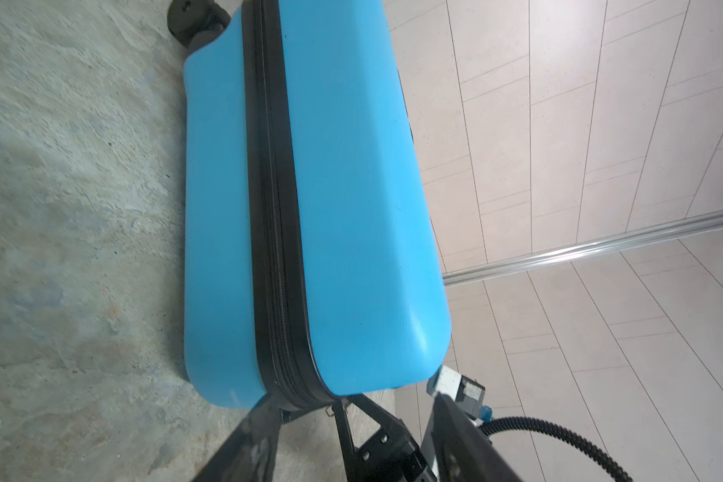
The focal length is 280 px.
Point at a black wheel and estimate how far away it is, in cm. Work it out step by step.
Pixel: (194, 12)
Edge pixels: (171, 34), (214, 0)
Apparent size = √((214 - 171)² + (34 - 0)²) = 55 px
Physical size ≈ 5.7 cm
Distance = focal length × physical size / apparent size = 280 × 5.7 / 55 = 29.0 cm
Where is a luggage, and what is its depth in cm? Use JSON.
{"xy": [318, 311], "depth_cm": 17.5}
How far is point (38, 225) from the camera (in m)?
0.175
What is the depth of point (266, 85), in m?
0.218
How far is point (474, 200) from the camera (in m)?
0.795
